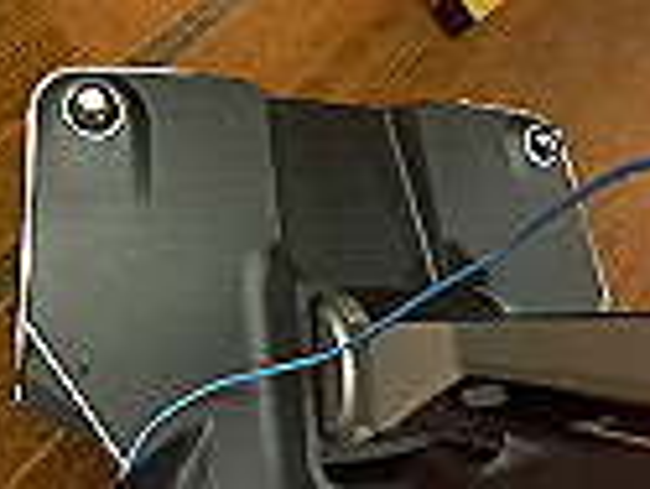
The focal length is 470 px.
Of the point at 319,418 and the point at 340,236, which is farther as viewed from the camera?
the point at 340,236

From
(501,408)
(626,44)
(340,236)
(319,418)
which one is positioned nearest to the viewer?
(501,408)

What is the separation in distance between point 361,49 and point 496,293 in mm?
567

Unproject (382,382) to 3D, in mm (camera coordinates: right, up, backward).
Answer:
(42, -104, -361)

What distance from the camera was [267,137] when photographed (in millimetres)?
468

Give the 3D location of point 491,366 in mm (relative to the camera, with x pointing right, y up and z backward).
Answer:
(96, -71, -284)

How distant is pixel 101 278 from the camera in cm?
38.9

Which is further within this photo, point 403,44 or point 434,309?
point 403,44

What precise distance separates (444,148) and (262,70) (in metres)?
0.397

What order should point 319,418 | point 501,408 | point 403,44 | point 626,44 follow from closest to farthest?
point 501,408 < point 319,418 < point 403,44 < point 626,44

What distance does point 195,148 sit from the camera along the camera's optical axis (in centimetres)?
43.9

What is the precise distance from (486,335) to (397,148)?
33.0 centimetres

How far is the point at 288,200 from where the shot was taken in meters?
0.506

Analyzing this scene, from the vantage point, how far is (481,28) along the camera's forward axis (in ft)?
3.393

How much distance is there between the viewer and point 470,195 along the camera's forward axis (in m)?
0.568

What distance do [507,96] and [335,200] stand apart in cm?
67.2

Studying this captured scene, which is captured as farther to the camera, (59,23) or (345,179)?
(59,23)

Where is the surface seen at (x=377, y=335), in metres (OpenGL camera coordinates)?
(0.039, -0.069, -0.365)

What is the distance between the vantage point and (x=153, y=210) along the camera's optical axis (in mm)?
413

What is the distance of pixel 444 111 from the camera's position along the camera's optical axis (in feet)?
1.900

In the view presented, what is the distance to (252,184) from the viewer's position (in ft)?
1.475

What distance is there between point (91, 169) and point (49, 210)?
50 mm

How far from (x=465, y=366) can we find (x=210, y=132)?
307 millimetres
